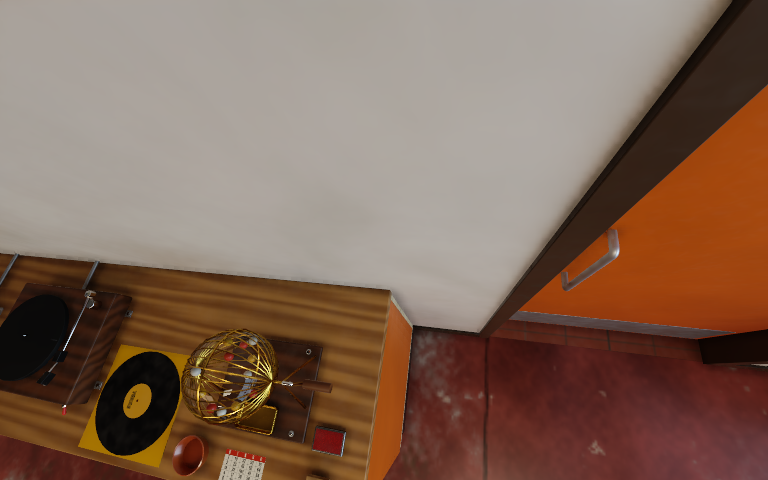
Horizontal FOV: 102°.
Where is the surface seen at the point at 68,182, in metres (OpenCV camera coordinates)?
(-0.572, -0.104, 0.574)

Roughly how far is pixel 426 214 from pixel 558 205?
0.18 meters

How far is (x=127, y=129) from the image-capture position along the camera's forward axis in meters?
0.40

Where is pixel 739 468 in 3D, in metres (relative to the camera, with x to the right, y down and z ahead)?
(1.529, 0.983, 1.360)

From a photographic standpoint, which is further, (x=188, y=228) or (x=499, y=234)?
(x=188, y=228)

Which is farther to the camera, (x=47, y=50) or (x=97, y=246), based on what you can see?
(x=97, y=246)

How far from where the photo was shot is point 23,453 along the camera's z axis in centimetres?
196.3

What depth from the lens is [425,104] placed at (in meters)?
0.29

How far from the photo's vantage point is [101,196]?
61.5 cm

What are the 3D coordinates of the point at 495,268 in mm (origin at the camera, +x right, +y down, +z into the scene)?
(243, 62, 689)

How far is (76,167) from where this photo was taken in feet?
1.68

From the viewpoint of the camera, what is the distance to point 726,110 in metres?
0.24

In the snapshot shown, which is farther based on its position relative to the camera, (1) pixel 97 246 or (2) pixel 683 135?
(1) pixel 97 246

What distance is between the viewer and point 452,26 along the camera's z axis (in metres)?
0.22

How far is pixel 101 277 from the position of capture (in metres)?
1.25

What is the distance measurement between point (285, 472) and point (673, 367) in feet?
5.93

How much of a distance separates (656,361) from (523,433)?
0.75m

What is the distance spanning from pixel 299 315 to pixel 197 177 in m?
0.65

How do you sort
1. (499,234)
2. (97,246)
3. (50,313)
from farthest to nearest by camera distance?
1. (50,313)
2. (97,246)
3. (499,234)

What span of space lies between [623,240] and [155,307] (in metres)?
1.45

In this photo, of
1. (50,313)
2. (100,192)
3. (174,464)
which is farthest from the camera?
(50,313)

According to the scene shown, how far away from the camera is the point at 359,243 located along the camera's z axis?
2.167 feet

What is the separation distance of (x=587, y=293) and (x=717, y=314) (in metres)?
0.48
